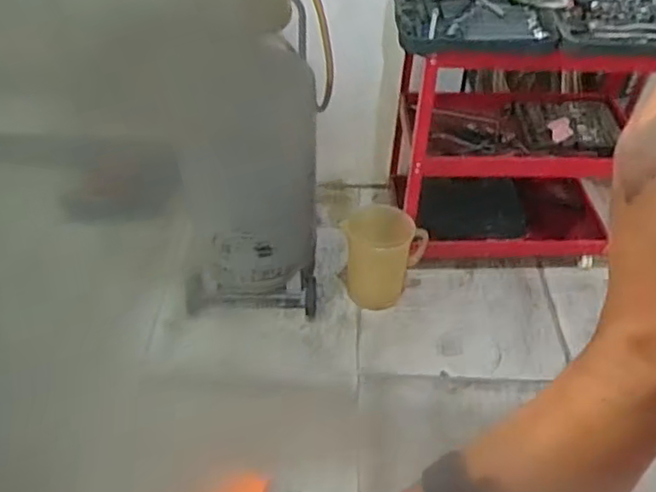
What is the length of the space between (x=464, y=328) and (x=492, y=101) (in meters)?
0.670

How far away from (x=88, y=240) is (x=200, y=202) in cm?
33.6

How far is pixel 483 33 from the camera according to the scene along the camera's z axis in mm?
1419

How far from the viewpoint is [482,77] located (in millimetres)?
2015

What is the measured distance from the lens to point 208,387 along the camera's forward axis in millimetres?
1403

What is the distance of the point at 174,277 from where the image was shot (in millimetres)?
1557

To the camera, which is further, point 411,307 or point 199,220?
point 411,307

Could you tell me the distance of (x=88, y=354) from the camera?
4.289 feet

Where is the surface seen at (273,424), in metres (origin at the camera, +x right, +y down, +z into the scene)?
(-0.126, 0.412, 1.441)

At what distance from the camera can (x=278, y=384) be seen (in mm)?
1513

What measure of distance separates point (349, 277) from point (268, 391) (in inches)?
17.75

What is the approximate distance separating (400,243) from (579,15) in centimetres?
71.4

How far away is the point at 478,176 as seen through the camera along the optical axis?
69.66 inches

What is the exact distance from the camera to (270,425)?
56.17 inches

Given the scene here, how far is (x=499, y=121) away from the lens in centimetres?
181.9

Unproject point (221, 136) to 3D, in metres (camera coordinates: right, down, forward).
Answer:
(-0.261, -0.268, 1.529)

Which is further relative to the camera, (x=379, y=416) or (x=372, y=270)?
(x=372, y=270)

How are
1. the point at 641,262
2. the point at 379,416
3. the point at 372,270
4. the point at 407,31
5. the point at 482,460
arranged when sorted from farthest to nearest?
1. the point at 372,270
2. the point at 379,416
3. the point at 407,31
4. the point at 482,460
5. the point at 641,262

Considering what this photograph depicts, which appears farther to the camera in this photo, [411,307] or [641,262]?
[411,307]

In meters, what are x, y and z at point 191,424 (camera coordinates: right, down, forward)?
(-0.278, 0.364, 1.271)

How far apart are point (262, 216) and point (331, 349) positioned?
0.396 meters

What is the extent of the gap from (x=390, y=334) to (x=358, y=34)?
3.094ft

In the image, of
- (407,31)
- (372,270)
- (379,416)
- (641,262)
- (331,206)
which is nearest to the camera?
(641,262)
